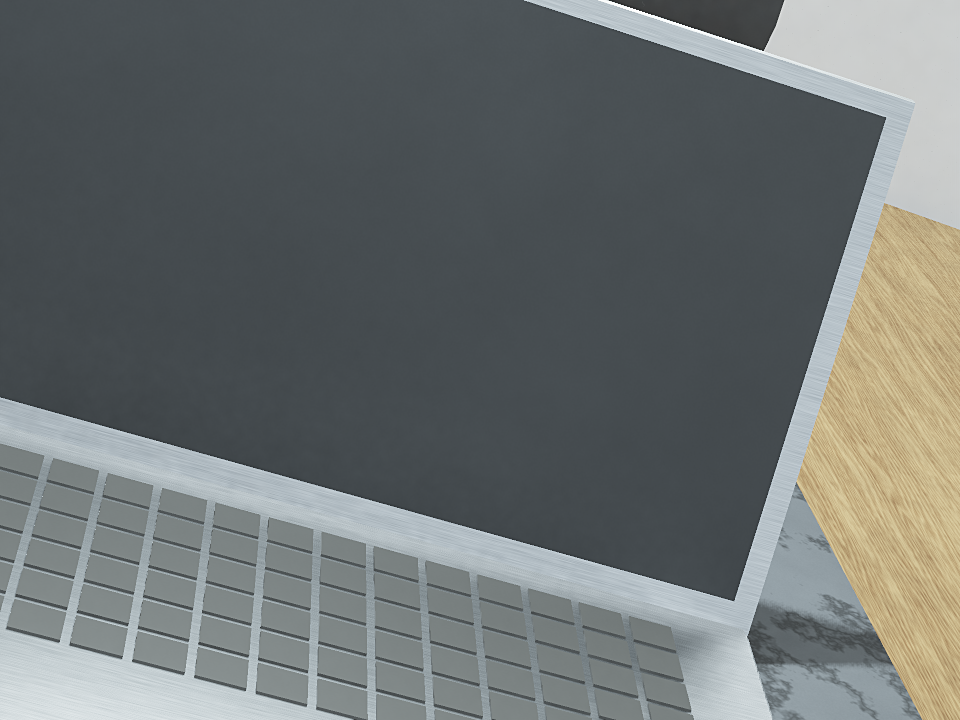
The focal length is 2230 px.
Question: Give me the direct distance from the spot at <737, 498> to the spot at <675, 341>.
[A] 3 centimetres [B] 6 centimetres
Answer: [B] 6 centimetres

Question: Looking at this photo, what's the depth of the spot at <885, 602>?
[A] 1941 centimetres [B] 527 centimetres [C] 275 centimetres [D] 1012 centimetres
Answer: [C] 275 centimetres

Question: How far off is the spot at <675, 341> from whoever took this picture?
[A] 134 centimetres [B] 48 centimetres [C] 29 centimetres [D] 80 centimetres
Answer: [D] 80 centimetres

